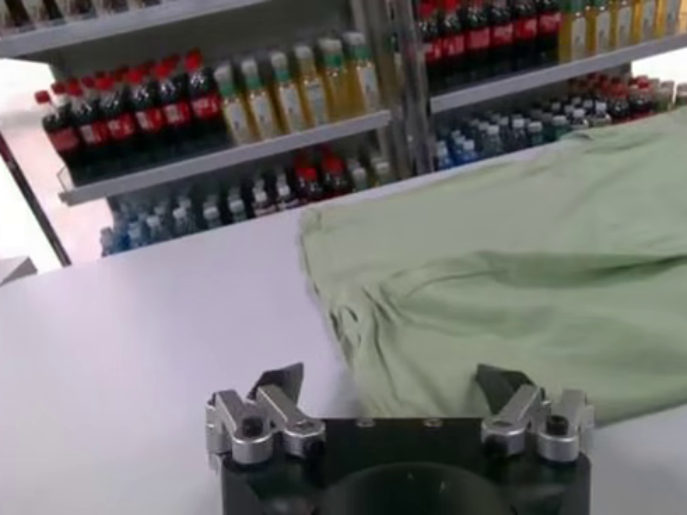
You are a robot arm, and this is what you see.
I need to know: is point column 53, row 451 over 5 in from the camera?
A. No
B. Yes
B
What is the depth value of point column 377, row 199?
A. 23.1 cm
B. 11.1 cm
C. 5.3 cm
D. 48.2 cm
D
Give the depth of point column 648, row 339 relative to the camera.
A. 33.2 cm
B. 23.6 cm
B
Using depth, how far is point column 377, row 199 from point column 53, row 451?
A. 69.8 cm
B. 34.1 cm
B
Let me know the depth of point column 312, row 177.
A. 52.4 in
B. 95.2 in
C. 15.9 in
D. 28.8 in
A
